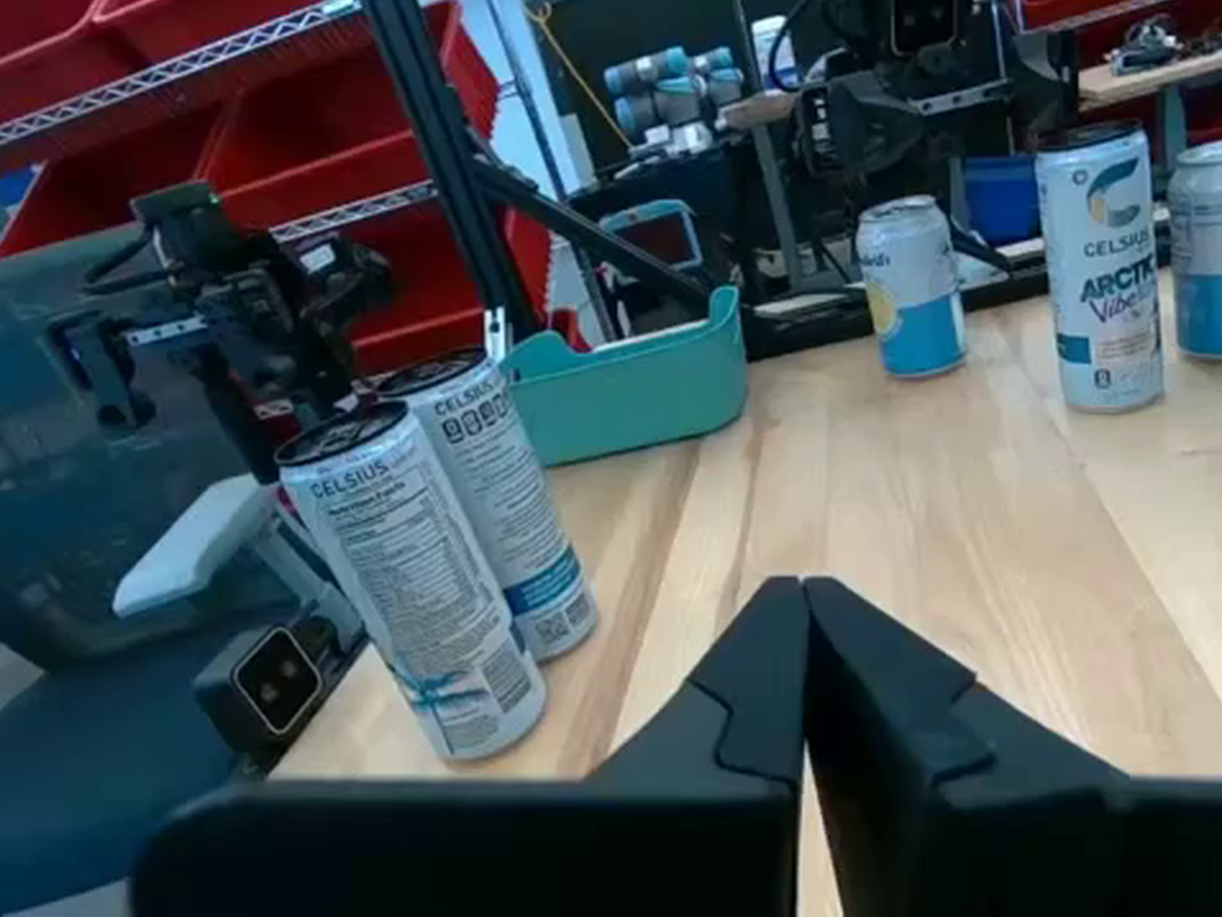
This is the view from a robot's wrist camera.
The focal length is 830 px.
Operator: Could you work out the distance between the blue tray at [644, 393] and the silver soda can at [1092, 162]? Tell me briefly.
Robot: The distance is about 33.9 centimeters.
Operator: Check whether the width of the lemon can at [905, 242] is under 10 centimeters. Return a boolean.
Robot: true
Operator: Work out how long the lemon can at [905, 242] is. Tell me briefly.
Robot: Best guess, 12.9 centimeters.
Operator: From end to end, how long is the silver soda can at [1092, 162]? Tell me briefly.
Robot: Around 16.0 centimeters, longest side.
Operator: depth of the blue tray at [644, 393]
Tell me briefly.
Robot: That's 63.1 centimeters.
